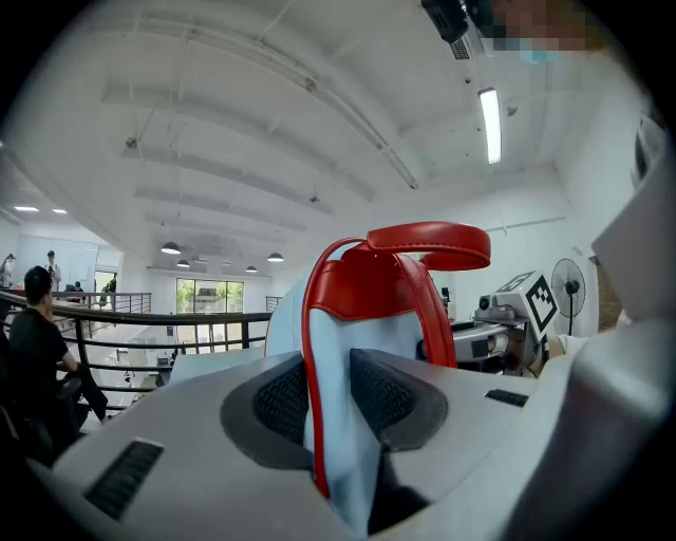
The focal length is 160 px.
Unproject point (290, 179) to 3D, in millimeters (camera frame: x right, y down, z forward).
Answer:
(-1196, -2354, 3723)

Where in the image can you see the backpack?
(364,316)

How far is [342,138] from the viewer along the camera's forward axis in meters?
2.49

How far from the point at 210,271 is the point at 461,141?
999.5cm

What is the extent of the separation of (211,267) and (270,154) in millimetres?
6513

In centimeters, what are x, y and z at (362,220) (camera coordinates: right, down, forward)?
(79.2, -153.9, 478.5)

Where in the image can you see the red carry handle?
[433, 242]

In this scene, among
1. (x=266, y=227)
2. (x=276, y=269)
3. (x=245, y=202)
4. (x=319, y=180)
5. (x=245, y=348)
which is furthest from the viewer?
(x=276, y=269)

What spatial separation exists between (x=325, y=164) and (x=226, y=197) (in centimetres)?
326.6

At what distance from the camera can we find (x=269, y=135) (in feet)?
7.28

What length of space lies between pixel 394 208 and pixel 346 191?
1434 millimetres

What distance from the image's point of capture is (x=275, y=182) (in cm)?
379.4

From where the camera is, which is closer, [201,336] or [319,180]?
[319,180]

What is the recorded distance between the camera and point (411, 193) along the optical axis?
144.23 inches

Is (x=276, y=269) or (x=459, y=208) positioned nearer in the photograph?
(x=459, y=208)

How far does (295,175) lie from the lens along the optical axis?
141.59 inches

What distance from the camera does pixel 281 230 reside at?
647.6cm

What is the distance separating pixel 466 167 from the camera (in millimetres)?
2622

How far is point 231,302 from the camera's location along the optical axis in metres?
8.20
